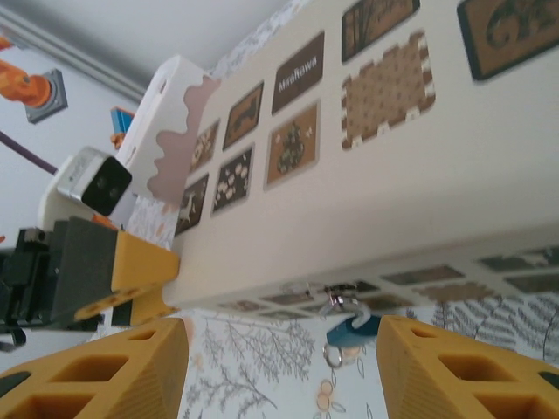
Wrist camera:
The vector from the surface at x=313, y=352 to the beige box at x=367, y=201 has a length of 13.9 centimeters.
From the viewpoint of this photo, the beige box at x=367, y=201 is 11.8 centimeters away.
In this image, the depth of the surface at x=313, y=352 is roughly 22.0 centimeters.
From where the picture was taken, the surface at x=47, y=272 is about 20.3 centimeters away.
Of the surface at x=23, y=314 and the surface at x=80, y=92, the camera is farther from the surface at x=80, y=92.
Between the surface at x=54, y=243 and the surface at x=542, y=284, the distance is 24.8 centimeters.
